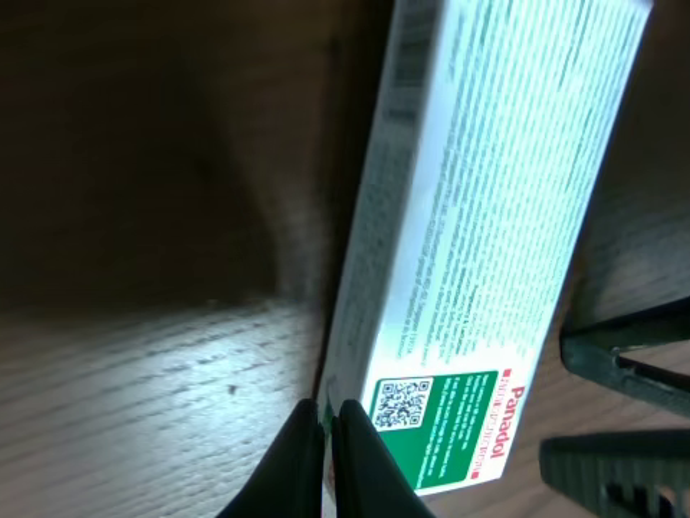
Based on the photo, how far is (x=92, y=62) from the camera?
0.089 metres

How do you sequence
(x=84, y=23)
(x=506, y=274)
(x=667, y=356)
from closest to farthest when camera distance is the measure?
(x=84, y=23) < (x=506, y=274) < (x=667, y=356)

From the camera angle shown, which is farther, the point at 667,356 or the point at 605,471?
the point at 667,356

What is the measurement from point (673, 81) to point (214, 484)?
0.178 meters

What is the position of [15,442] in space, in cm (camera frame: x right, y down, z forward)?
(-7.7, 4.3, 10.4)

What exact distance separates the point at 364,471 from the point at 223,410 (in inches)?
2.64

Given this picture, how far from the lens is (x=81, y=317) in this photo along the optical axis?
0.334 feet

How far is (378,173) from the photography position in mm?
104

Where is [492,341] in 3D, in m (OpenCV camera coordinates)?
(0.035, 0.020, 0.112)

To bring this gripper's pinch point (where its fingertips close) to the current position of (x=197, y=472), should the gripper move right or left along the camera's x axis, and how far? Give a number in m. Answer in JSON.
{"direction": "left", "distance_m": 0.035}

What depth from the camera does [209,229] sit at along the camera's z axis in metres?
0.106

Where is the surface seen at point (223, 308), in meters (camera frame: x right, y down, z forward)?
(-0.030, 0.012, 0.113)

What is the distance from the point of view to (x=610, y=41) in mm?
99

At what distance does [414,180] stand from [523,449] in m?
0.125

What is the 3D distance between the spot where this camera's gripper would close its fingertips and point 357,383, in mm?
14

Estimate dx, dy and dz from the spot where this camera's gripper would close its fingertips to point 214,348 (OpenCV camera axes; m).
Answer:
(-0.027, -0.011, 0.020)

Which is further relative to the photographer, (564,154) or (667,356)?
(667,356)

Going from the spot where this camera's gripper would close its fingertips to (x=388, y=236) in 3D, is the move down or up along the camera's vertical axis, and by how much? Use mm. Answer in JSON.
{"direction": "up", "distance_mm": 39}

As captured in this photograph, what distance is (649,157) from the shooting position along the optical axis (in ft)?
0.488

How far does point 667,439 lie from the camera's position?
10.5 cm

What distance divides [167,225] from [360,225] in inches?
1.73

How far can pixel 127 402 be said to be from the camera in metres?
0.111

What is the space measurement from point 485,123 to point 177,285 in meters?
0.076

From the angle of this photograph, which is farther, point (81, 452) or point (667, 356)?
point (667, 356)

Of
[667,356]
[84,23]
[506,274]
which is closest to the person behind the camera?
[84,23]

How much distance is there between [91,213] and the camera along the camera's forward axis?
9.6 centimetres
